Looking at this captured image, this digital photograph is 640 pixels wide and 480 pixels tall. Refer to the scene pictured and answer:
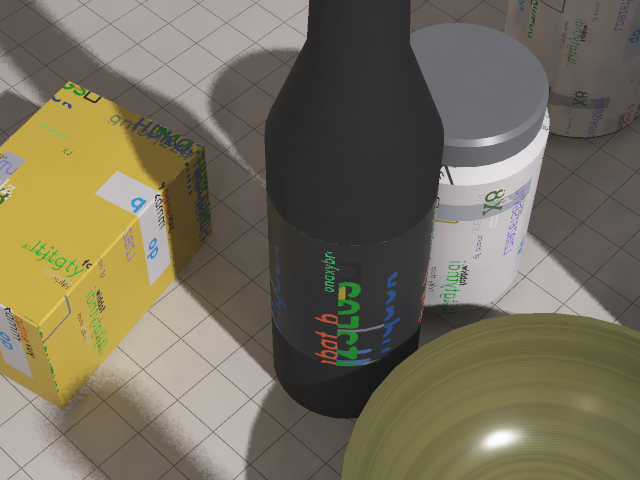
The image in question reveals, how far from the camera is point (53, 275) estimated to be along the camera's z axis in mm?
482

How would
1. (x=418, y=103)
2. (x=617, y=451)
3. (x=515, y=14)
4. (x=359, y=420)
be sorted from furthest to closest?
1. (x=515, y=14)
2. (x=617, y=451)
3. (x=359, y=420)
4. (x=418, y=103)

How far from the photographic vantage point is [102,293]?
0.501 metres

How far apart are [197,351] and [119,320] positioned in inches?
1.39

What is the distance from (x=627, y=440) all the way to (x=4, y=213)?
25.9 cm

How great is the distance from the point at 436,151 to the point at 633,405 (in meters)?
0.145

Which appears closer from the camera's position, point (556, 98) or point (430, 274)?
point (430, 274)

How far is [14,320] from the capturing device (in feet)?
1.561

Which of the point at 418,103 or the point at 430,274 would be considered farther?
the point at 430,274

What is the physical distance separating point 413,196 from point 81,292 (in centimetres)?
14.5

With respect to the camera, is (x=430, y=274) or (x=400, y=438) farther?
(x=430, y=274)

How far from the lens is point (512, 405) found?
1.631ft

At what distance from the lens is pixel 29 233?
0.494 m

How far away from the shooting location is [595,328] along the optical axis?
1.574 feet

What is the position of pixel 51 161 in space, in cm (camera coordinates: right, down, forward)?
(-10.9, -3.2, 51.7)

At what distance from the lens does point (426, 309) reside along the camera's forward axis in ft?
1.764

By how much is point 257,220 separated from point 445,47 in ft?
0.439

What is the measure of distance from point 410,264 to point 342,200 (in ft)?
0.169

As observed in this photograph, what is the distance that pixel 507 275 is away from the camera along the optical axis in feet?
1.761

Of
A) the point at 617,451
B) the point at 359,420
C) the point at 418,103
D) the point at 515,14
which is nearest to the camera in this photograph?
the point at 418,103

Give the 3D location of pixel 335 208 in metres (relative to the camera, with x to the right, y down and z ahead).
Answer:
(0.005, -0.010, 0.409)

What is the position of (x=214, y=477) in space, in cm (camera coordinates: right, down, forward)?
(-4.1, 9.3, 49.8)

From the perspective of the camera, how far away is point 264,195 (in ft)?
1.922
